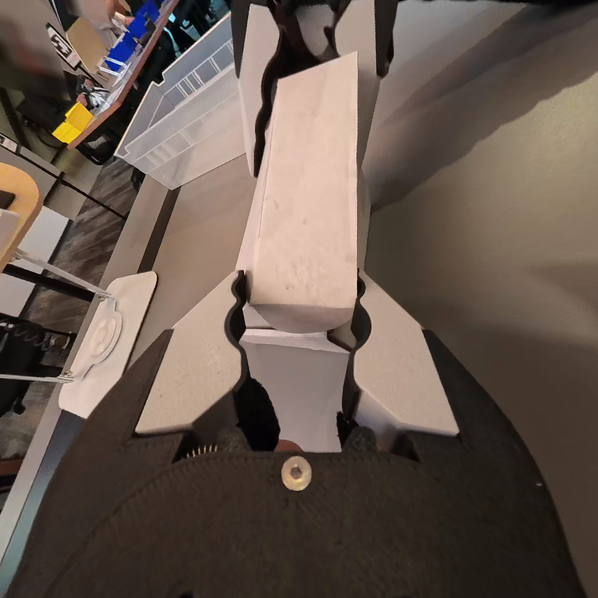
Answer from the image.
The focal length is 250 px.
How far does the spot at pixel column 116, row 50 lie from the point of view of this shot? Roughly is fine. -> 2.09 meters
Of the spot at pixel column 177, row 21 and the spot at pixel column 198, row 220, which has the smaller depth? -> the spot at pixel column 198, row 220
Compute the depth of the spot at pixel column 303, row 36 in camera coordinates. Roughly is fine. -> 0.18 meters
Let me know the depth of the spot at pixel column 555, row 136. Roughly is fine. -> 0.19 meters
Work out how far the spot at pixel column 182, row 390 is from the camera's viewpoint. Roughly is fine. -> 0.07 meters
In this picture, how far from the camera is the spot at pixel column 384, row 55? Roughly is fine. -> 0.16 meters
